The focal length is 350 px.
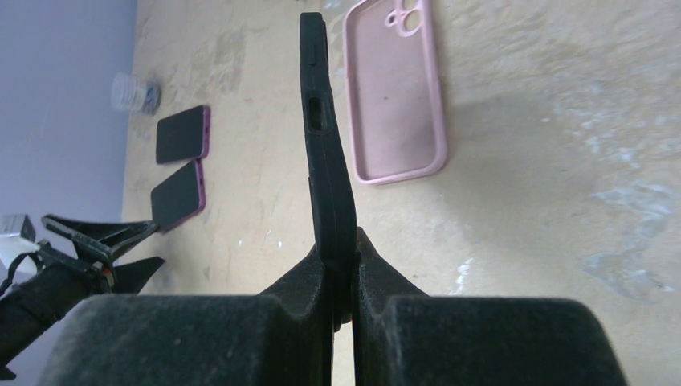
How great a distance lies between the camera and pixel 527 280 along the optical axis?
0.201m

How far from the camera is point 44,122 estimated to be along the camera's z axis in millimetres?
599

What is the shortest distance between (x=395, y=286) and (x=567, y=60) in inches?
7.30

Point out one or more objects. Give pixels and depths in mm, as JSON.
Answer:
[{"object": "pink case", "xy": [395, 96], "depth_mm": 264}, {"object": "black phone case", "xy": [325, 153], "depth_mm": 115}]

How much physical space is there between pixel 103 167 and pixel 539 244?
2.442 feet

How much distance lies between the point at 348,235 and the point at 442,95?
0.571 feet

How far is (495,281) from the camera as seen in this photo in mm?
213

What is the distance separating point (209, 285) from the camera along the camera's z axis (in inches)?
17.08

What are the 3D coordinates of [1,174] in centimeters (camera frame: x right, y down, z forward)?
(-56.2, -3.9, 56.1)

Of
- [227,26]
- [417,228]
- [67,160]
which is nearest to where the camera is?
[417,228]

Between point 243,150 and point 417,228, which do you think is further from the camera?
point 243,150

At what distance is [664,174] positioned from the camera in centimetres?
16.5

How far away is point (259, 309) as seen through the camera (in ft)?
0.111

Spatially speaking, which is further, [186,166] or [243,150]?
[186,166]

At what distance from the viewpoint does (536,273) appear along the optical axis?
0.198 meters

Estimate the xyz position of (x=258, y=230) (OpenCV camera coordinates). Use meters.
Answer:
(-0.095, 0.034, 0.372)

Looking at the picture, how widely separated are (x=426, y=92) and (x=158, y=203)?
448 millimetres

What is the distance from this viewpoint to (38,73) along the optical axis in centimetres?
59.2
